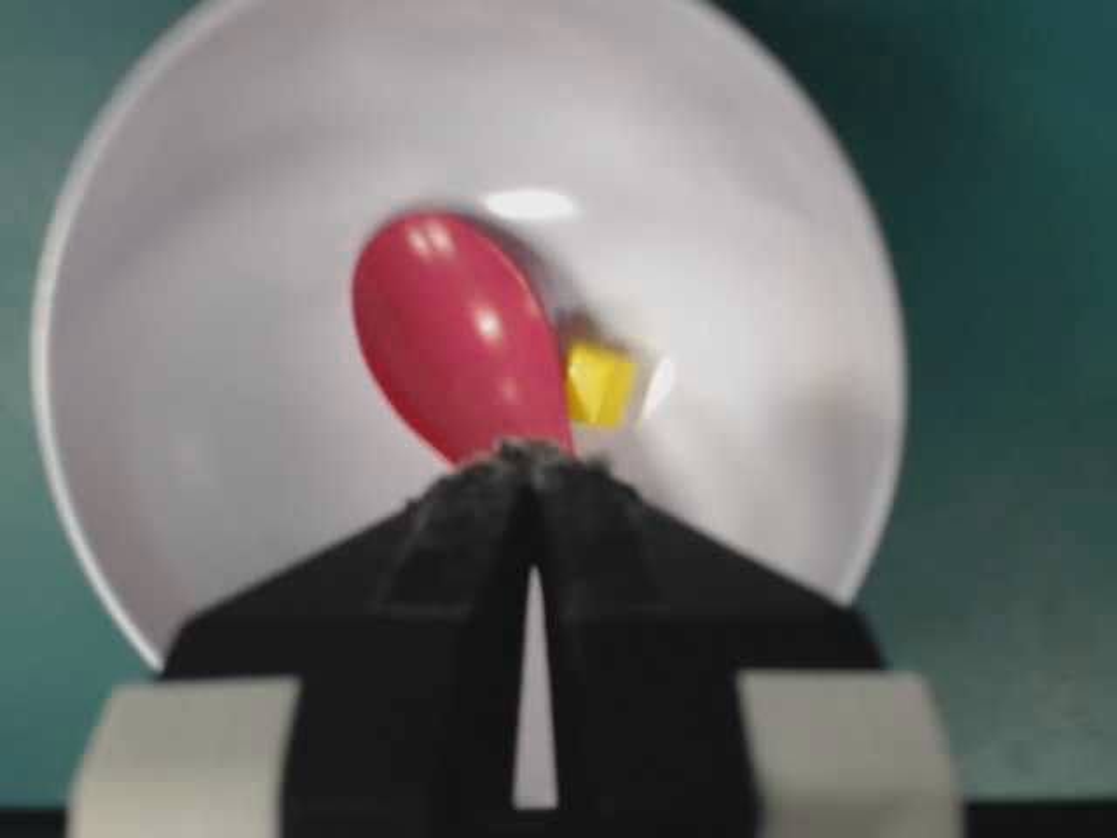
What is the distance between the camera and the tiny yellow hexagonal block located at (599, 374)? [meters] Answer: The camera sees the tiny yellow hexagonal block located at (599, 374) at a depth of 0.238 m.
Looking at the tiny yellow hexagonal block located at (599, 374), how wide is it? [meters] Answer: The span of the tiny yellow hexagonal block located at (599, 374) from edge to edge is 0.014 m.
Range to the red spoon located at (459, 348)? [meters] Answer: The distance between the lens and the red spoon located at (459, 348) is 0.245 m.
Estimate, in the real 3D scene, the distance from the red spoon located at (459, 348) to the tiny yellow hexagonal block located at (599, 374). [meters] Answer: Between the red spoon located at (459, 348) and the tiny yellow hexagonal block located at (599, 374), the distance is 0.031 m.
